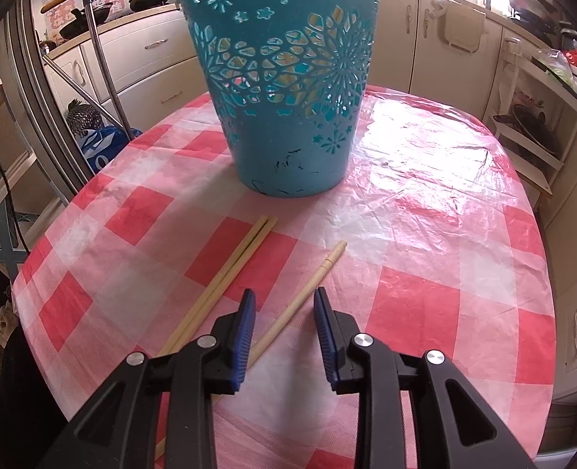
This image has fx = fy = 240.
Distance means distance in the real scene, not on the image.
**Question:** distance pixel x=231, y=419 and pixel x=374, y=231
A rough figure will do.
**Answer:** Around 6 inches

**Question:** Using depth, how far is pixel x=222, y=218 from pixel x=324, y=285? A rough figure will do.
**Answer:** Around 4 inches

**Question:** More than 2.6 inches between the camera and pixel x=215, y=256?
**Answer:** Yes

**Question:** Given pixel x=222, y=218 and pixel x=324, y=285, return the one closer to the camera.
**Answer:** Pixel x=324, y=285

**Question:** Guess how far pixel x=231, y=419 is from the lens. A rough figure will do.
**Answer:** Around 3 inches

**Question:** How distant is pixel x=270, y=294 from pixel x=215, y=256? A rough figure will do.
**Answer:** Around 2 inches

